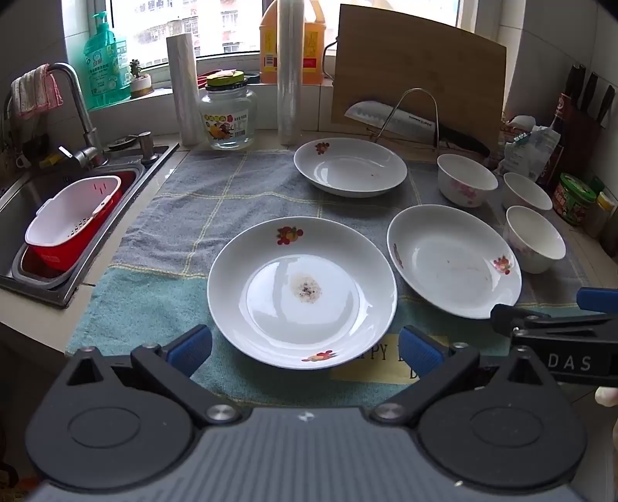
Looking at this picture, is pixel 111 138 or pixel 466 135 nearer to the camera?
pixel 466 135

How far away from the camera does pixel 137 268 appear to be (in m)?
0.313

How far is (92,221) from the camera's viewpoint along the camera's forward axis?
0.368 meters

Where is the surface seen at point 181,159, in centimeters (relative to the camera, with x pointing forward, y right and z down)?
(51.0, -24.7, -20.1)

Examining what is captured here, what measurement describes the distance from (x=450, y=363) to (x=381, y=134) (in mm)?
523

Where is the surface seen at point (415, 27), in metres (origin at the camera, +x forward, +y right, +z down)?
(0.382, 0.206, -0.442)

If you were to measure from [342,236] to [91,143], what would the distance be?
607mm

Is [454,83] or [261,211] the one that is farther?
[454,83]

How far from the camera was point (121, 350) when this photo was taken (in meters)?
0.244

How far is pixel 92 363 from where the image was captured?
0.071 meters

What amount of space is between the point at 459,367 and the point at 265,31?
642 millimetres

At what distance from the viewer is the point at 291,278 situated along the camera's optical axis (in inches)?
12.20

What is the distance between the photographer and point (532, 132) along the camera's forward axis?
1.396ft

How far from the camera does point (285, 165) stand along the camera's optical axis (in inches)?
18.60

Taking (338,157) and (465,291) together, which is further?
(338,157)

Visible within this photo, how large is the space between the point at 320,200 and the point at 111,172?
1.557ft

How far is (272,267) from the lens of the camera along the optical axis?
0.320 metres

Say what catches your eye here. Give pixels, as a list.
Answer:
- sink (46,216)
